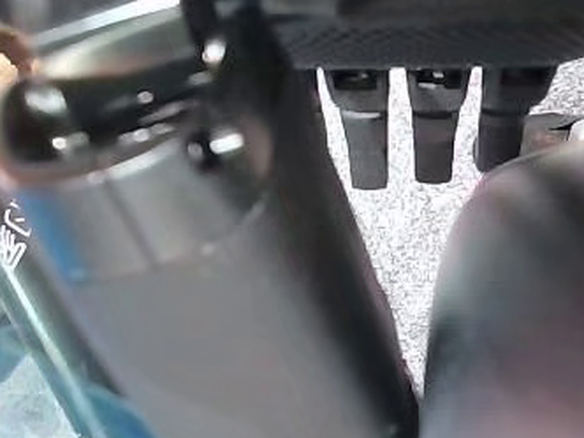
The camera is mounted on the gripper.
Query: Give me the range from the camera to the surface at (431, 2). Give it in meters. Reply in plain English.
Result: In this image, the depth of the surface at (431, 2) is roughly 0.058 m.
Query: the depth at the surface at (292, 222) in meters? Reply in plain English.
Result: Seen from the camera, the surface at (292, 222) lies at a depth of 0.069 m.
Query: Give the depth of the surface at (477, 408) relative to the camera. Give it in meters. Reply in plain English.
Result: The camera sees the surface at (477, 408) at a depth of 0.076 m.
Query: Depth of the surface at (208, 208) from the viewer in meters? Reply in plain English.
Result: The estimated depth of the surface at (208, 208) from the camera is 0.062 m.
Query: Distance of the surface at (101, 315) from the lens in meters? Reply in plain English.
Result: The picture puts the surface at (101, 315) at a depth of 0.071 m.
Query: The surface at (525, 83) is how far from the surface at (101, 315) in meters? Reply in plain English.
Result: From the surface at (101, 315) to the surface at (525, 83) it is 0.085 m.
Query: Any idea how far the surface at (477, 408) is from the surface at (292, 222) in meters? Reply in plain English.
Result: The distance from the surface at (477, 408) to the surface at (292, 222) is 0.040 m.
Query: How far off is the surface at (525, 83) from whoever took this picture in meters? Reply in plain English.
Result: The distance between the lens and the surface at (525, 83) is 0.100 m.
